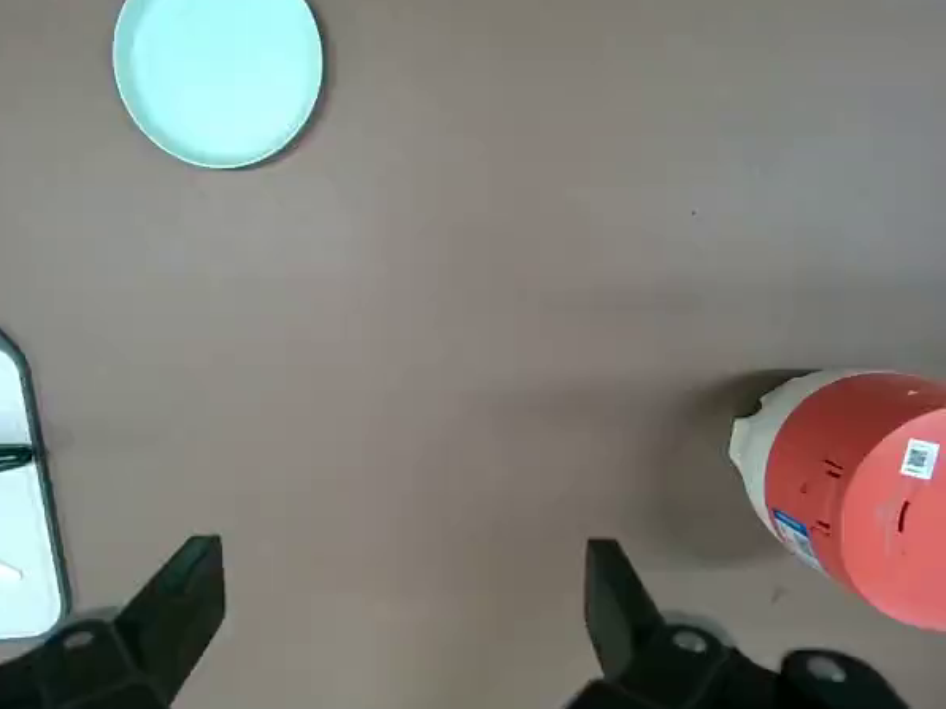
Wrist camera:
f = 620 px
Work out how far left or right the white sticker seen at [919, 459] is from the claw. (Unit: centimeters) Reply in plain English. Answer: The side-to-side move that centers the gripper on the white sticker seen at [919, 459] is 33.4 centimetres right.
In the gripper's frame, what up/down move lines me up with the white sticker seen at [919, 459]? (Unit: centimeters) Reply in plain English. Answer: The TCP, moving up or down in the gripper's own frame to center on the white sticker seen at [919, 459], needs to go 5.9 centimetres down.
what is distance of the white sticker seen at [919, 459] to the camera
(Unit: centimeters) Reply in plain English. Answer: The white sticker seen at [919, 459] appears at a camera distance of 42.1 centimetres.
